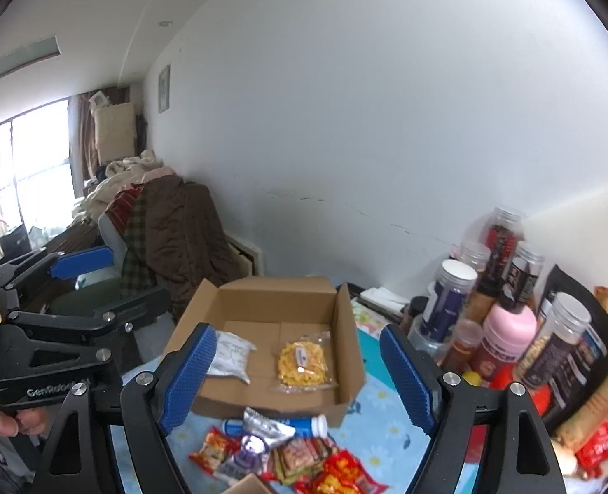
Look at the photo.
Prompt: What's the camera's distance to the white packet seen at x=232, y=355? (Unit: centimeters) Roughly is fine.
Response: 37 centimetres

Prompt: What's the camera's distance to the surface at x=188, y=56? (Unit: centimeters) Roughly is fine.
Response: 110 centimetres

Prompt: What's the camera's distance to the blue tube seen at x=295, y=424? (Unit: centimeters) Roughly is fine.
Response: 26 centimetres

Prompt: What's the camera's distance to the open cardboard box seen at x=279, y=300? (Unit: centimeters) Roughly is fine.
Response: 48 centimetres

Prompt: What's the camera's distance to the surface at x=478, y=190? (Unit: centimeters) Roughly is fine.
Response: 40 centimetres

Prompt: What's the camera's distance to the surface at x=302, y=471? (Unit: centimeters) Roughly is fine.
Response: 21 centimetres

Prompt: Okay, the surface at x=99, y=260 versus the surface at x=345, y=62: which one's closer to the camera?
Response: the surface at x=99, y=260

